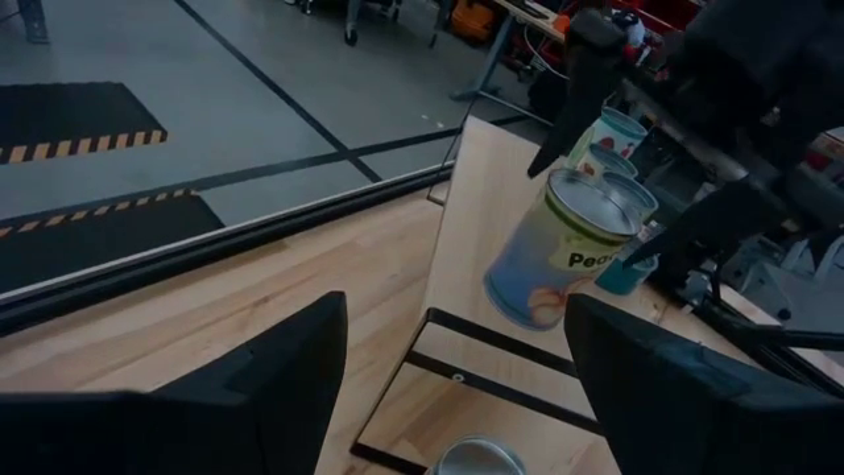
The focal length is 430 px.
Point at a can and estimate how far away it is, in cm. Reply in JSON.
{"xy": [578, 224], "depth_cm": 25.4}
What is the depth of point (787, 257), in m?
2.65
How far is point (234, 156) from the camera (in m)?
1.94
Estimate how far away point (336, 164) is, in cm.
220.7
